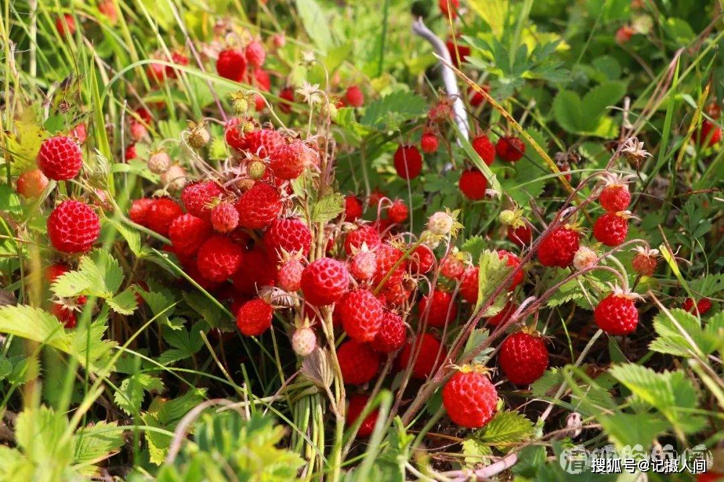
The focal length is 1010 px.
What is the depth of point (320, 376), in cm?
26.1
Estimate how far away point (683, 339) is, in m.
0.245
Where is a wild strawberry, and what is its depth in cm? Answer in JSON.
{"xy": [470, 398], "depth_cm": 24.7}
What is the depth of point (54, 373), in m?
0.271
